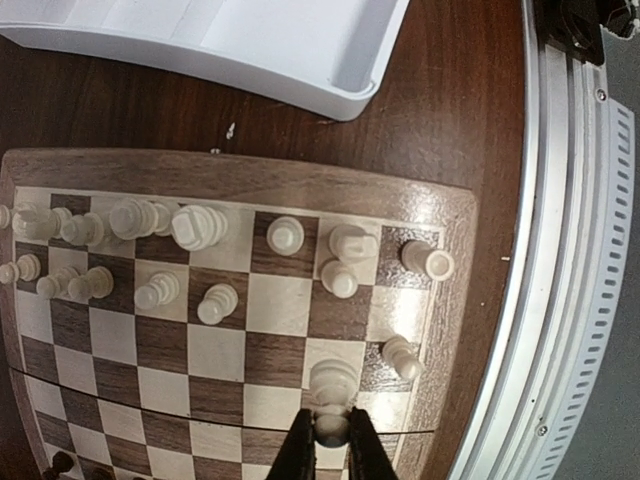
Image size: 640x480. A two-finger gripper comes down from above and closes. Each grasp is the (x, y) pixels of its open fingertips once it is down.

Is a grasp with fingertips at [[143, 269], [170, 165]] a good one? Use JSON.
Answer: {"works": true}

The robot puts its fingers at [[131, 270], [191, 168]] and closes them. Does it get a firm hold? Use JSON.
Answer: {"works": false, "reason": "blocked"}

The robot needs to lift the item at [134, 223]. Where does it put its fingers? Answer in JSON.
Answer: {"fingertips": [[149, 256], [161, 179]]}

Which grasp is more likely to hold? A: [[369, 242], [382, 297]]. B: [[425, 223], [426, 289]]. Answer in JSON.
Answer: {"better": "B", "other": "misses"}

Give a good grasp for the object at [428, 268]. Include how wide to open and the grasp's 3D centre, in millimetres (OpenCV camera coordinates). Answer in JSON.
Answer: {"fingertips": [[406, 292], [431, 221]], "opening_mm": 36, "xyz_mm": [43, 3, 157]}

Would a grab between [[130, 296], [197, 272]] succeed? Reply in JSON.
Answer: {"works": true}

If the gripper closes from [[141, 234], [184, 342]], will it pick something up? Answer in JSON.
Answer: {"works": false, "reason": "blocked"}

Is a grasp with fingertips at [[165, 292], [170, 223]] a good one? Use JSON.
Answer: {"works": false, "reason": "slips"}

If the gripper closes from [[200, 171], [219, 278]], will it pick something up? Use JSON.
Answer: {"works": true}

